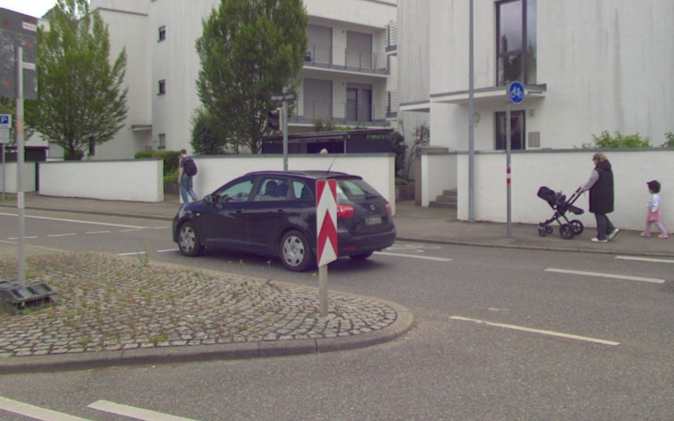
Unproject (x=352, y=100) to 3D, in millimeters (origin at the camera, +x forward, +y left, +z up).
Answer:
(33697, -922, 6092)

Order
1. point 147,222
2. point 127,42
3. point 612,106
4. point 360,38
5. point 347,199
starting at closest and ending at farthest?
point 347,199 → point 612,106 → point 147,222 → point 360,38 → point 127,42

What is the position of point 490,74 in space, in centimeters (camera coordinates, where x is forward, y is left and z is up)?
(1679, -439, 376)

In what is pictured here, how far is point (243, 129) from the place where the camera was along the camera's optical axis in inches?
843

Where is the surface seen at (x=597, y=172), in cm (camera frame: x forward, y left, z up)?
(1058, -464, 67)

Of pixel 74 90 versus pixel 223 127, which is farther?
pixel 74 90

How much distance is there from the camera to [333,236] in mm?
8214

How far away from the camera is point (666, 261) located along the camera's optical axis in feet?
29.7

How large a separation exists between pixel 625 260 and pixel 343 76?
951 inches

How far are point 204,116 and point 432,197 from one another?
715 inches

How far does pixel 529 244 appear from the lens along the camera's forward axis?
10899 millimetres

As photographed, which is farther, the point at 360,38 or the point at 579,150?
the point at 360,38

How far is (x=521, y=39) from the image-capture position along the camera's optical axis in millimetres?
17997

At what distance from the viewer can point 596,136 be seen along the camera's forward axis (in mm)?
14439

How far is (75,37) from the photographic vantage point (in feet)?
98.7

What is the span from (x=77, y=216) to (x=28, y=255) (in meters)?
10.5

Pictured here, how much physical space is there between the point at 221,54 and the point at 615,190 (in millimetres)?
15016

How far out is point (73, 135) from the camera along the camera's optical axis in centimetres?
2891

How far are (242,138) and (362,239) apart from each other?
16465mm

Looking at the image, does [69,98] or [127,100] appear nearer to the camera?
[69,98]

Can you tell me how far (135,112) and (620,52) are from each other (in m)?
29.5

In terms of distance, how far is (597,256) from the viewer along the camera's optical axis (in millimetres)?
9863

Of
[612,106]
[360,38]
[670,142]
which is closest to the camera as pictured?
[670,142]
